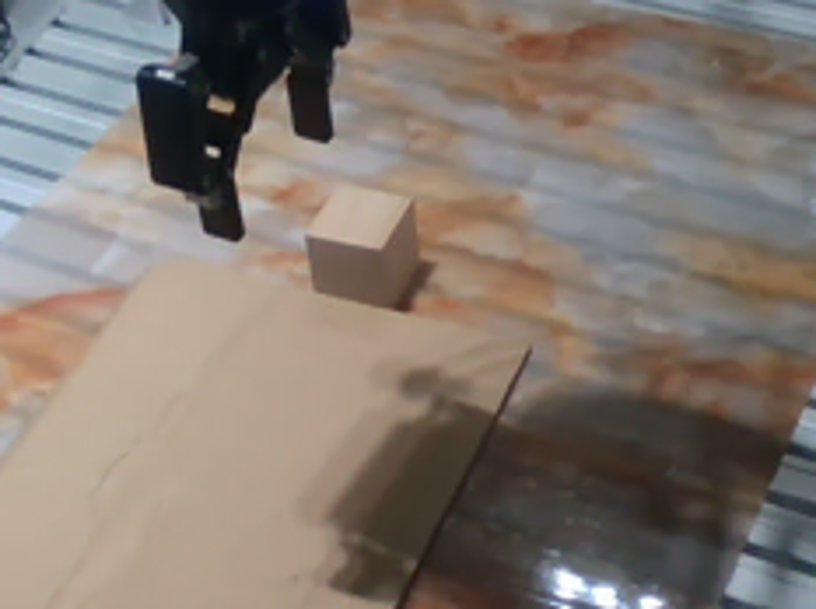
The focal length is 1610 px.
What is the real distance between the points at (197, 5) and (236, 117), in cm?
5.7
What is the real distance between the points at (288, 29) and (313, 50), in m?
0.03
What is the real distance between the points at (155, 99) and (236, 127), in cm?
4.4
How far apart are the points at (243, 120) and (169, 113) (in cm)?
4.2
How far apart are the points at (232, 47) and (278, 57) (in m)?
0.04
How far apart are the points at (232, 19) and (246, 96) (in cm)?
4.2
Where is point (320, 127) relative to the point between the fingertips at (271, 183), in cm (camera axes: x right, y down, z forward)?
2.4, -3.3, 1.8
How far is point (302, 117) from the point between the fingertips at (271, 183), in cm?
4.5
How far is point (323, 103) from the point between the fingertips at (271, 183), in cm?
5.1
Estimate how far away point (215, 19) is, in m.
0.72
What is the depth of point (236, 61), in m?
0.75
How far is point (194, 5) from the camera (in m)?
0.72
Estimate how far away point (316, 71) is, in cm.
82.6
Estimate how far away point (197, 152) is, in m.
0.74
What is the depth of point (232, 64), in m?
0.75
